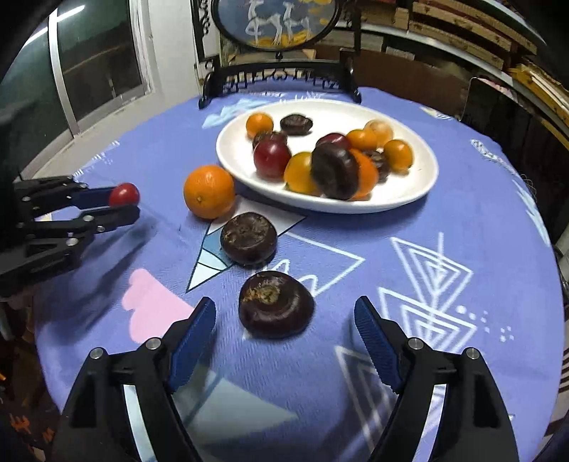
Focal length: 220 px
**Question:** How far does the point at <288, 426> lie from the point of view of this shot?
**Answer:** 8.9 centimeters.

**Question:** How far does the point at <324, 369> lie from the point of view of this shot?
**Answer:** 11.1 centimeters.

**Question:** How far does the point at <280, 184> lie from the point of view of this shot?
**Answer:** 20.3 centimeters.

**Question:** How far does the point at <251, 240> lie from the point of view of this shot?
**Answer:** 14.8 centimeters.

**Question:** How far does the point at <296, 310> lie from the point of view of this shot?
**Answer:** 11.6 centimeters.

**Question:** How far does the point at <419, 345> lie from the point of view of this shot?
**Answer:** 6.9 centimeters.

